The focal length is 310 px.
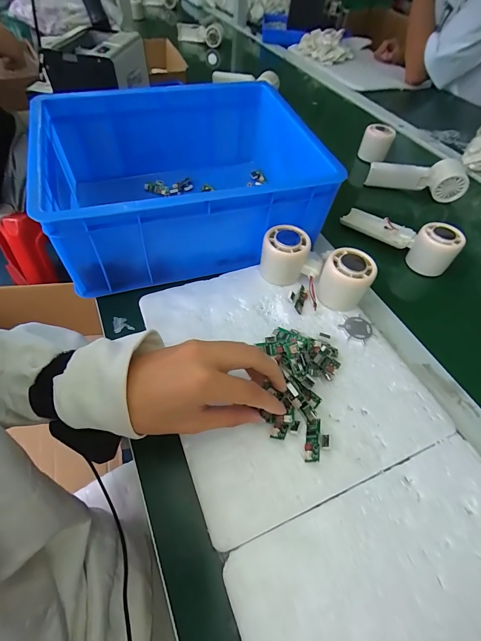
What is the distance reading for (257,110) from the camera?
498mm

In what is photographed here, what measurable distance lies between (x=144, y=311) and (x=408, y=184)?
0.519m

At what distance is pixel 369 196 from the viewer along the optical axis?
61.4 centimetres

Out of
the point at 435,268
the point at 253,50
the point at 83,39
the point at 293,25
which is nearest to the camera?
the point at 435,268

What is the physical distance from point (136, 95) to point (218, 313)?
322 millimetres

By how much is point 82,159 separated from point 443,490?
60.9cm

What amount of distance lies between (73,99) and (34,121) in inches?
3.01

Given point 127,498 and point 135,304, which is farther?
point 127,498

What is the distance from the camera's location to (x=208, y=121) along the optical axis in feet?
1.576

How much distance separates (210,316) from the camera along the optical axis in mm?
374

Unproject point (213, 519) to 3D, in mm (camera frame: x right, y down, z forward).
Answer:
(-22, 160, 255)

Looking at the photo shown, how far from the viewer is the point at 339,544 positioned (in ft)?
0.824

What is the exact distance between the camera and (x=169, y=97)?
17.29 inches

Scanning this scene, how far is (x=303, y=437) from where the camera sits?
29.3 centimetres

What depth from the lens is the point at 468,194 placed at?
67.3 centimetres

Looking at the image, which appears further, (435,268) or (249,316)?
(435,268)

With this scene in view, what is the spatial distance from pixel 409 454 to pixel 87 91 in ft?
1.868

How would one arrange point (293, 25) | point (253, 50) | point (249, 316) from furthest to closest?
point (253, 50) > point (293, 25) > point (249, 316)

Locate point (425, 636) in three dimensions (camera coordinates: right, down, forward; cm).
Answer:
(12.5, 21.5, 22.1)

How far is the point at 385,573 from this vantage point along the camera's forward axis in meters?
0.240

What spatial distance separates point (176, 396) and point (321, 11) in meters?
1.364

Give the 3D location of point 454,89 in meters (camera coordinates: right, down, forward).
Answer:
(0.602, -0.649, 0.886)
